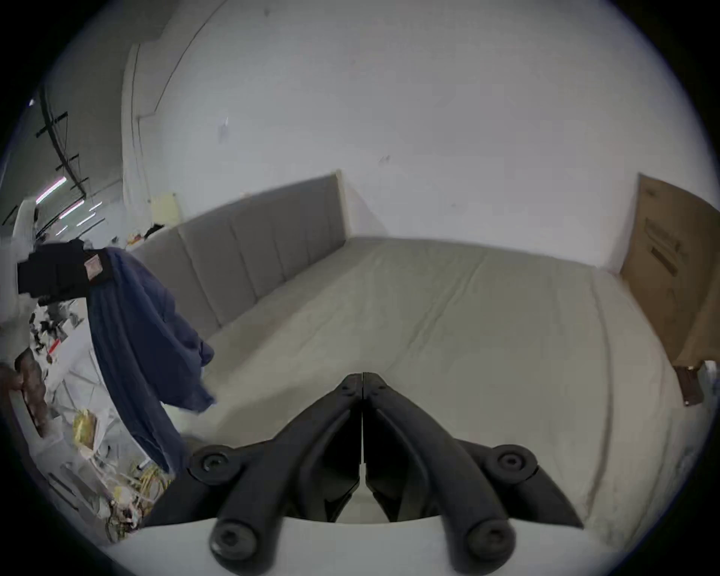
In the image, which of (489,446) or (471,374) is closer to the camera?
(489,446)

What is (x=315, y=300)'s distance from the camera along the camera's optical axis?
26.45 inches

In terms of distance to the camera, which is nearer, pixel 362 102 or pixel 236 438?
pixel 236 438

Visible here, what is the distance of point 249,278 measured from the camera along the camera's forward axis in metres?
0.67

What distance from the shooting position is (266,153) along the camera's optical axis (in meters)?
1.15

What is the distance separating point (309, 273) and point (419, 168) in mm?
669

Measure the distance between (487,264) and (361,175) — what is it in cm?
72.5

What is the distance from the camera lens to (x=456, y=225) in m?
0.89

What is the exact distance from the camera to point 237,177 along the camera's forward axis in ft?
4.55

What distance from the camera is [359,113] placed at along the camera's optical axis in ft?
2.61

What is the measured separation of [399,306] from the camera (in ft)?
1.91

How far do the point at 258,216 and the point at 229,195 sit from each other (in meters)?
1.34

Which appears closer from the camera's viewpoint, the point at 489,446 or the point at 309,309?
the point at 489,446

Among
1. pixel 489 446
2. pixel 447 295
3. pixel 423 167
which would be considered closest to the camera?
pixel 489 446

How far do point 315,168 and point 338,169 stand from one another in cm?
15.8

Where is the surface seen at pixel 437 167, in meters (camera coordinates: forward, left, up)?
(0.789, -0.336, 0.525)

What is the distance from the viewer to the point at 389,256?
87.6 centimetres

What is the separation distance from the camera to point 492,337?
421mm

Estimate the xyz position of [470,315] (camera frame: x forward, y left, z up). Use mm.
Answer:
(499, -285, -70)

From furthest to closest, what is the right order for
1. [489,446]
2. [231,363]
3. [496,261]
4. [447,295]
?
1. [496,261]
2. [447,295]
3. [231,363]
4. [489,446]

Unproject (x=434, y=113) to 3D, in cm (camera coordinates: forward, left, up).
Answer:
(65.6, -30.9, 73.0)

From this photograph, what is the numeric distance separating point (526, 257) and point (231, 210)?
112.3 centimetres

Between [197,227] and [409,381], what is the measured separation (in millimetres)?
680
